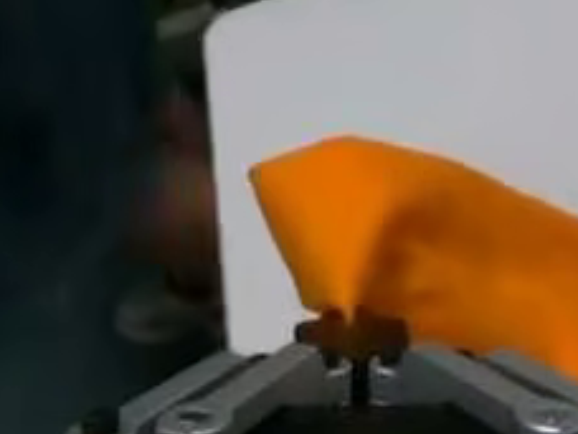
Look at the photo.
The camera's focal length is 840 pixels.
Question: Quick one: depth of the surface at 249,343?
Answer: Estimated at 41.5 cm.

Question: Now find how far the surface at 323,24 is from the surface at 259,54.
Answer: That's roughly 5.0 cm.

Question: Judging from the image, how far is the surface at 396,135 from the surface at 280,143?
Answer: The distance is about 7.4 cm.

